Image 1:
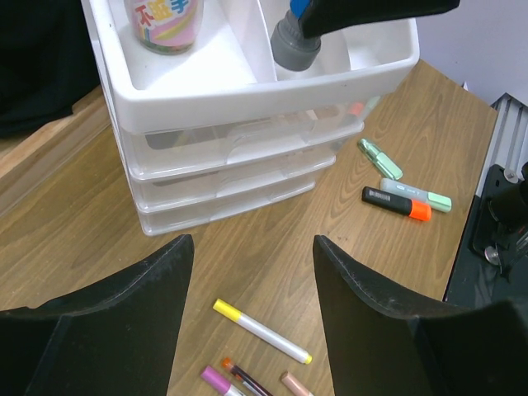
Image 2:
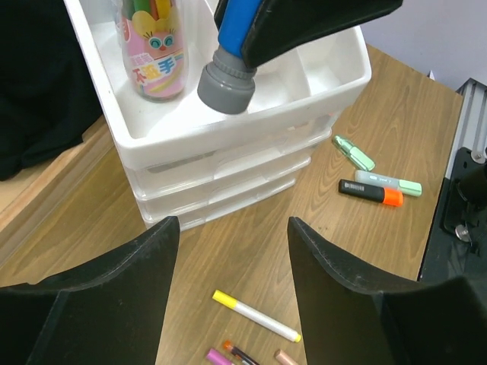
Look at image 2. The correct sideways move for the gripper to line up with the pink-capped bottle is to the left.
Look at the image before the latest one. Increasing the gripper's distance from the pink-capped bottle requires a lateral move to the right.
